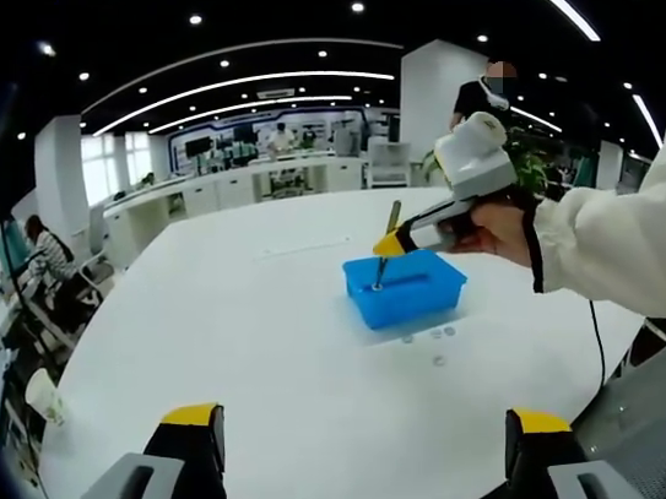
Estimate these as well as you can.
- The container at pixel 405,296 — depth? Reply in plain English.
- 332 millimetres, roughly.
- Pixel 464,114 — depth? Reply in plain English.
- 1350 millimetres, roughly.
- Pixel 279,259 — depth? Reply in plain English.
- 573 millimetres, roughly.
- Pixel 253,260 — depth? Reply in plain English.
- 581 millimetres, roughly.
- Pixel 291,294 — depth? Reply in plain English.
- 442 millimetres, roughly.
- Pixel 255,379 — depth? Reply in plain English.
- 277 millimetres, roughly.
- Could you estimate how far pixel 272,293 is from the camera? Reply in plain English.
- Approximately 450 millimetres.
